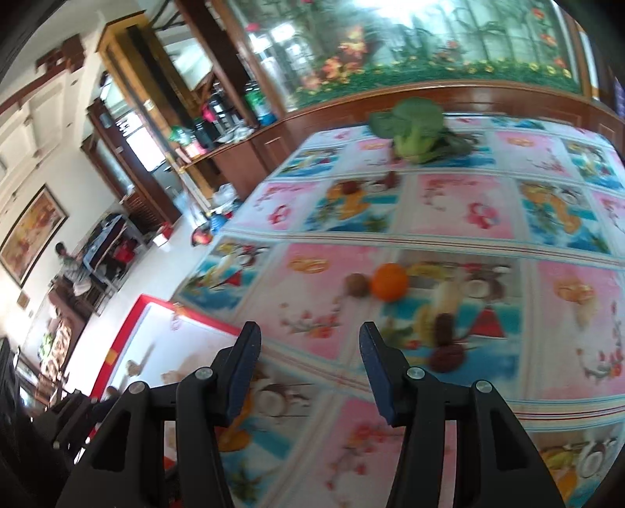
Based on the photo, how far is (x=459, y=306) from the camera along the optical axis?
0.164 meters

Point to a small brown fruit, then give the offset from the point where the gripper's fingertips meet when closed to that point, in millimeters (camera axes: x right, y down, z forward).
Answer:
(356, 285), offset (39, -18, 76)

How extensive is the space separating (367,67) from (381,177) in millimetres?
1003

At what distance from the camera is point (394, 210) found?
270mm

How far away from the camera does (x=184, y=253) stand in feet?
7.352

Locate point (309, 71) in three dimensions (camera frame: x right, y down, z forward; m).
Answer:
(-0.005, -1.026, 0.981)

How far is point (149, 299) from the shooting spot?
321mm

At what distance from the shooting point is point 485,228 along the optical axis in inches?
7.73

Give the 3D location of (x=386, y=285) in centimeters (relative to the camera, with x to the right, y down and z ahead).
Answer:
(6.1, 1.7, 18.5)

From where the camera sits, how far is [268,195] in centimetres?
42.2

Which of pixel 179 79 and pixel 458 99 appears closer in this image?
pixel 458 99

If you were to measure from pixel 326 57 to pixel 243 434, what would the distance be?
1386 mm

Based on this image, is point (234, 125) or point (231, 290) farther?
point (234, 125)

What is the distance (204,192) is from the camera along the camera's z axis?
1.934 meters

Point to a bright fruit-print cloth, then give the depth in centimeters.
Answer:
(469,203), 22.6 centimeters

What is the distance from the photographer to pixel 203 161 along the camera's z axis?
1.770 m

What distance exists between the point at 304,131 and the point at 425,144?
1.127m

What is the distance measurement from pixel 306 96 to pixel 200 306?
128.7 cm

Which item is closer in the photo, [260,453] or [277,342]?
[260,453]
